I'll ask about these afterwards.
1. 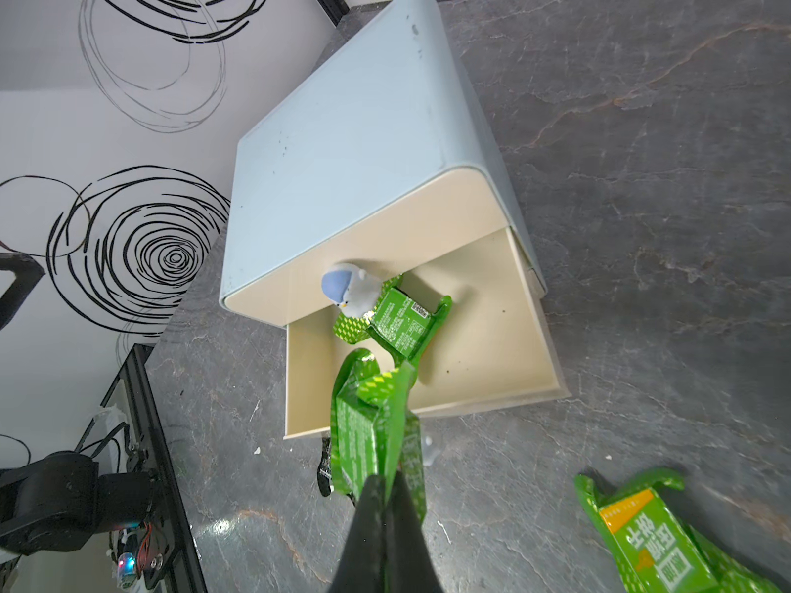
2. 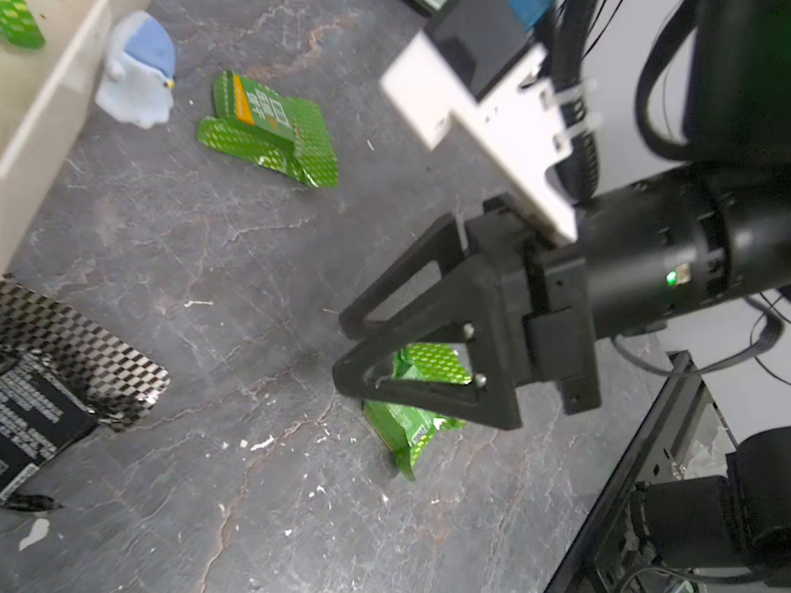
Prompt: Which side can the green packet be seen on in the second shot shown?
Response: left

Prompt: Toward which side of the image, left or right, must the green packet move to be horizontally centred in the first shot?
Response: left

